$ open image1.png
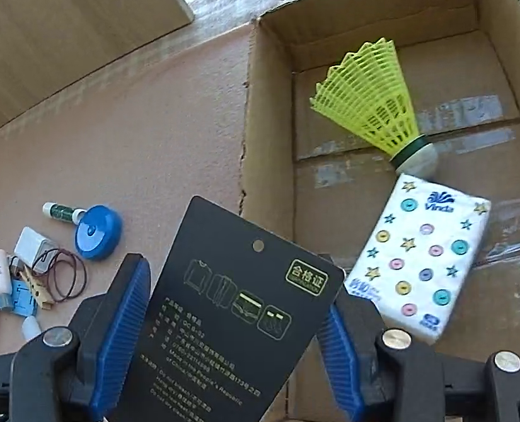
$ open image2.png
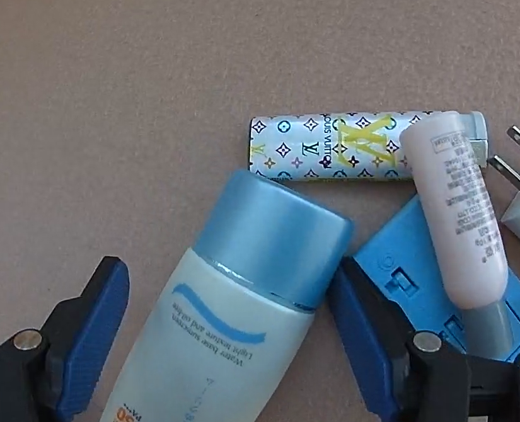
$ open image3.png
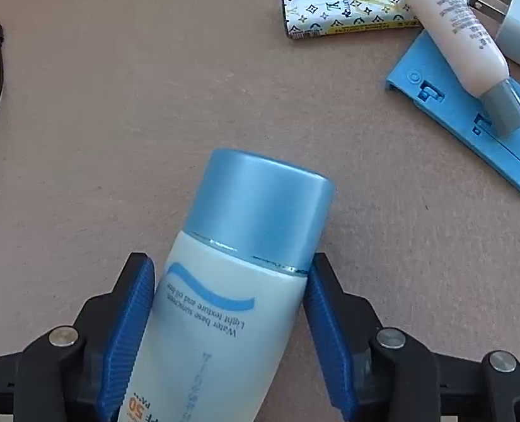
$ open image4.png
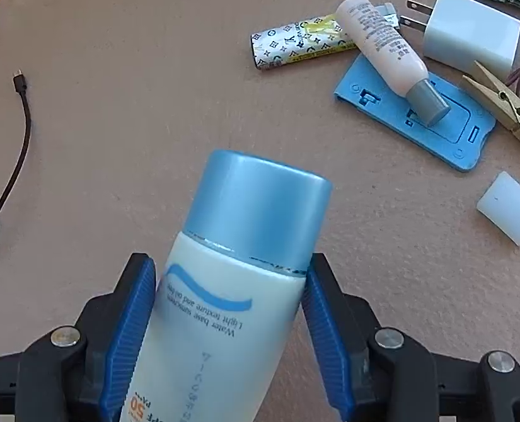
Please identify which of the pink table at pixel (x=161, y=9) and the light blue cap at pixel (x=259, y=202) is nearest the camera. the light blue cap
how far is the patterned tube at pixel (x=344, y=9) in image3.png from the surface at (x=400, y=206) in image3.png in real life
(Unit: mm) 82 mm
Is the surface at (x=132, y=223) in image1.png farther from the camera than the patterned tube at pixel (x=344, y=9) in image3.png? yes
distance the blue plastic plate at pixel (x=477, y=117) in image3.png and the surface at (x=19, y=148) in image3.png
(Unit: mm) 223 mm
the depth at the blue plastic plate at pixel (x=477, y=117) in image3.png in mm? 127 mm
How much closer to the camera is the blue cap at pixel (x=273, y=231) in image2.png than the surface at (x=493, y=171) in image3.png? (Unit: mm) 24 mm
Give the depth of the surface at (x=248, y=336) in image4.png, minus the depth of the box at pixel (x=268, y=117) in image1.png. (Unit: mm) -127 mm
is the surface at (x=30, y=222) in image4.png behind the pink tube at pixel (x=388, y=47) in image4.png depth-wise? yes
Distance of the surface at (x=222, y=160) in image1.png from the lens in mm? 296 mm
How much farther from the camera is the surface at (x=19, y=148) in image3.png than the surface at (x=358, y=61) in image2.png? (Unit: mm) 48 mm
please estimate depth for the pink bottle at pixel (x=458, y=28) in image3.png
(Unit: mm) 112 mm
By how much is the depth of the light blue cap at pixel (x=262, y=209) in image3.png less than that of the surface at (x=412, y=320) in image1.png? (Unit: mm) 54 mm
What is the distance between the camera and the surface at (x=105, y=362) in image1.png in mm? 76 mm
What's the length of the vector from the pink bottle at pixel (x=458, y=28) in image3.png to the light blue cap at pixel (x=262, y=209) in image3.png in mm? 93 mm
